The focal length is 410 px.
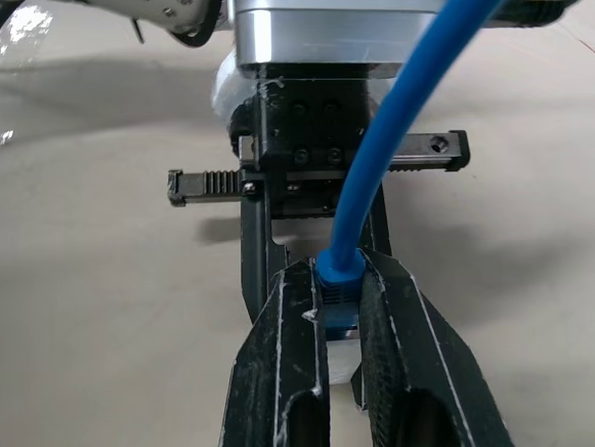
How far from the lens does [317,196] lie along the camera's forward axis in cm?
12.3

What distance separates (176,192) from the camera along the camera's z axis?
147 millimetres

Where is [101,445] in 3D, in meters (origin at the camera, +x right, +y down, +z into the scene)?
(-0.058, 0.065, 0.117)

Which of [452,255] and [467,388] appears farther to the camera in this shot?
[452,255]

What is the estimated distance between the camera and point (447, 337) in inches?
2.60

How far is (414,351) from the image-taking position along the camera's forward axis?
6.3cm

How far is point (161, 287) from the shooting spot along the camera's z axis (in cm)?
14.8

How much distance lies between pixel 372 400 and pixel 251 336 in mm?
25

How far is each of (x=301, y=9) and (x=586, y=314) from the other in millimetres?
143

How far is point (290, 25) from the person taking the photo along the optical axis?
95 mm

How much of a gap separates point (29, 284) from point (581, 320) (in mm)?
203

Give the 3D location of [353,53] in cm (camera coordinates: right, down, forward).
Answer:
(1.4, -4.1, 9.8)

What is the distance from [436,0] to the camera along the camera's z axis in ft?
0.313

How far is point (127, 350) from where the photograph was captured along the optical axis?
13.4 cm

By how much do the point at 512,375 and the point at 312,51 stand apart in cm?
11.8

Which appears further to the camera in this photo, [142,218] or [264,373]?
[142,218]

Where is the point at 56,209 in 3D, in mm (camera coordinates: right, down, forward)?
(-102, -6, 169)

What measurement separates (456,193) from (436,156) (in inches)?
1.84

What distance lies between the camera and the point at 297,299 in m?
0.074

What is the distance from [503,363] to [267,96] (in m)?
0.114

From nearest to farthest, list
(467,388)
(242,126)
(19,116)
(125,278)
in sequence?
1. (467,388)
2. (242,126)
3. (125,278)
4. (19,116)

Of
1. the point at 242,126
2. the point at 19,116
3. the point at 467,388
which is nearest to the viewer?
the point at 467,388
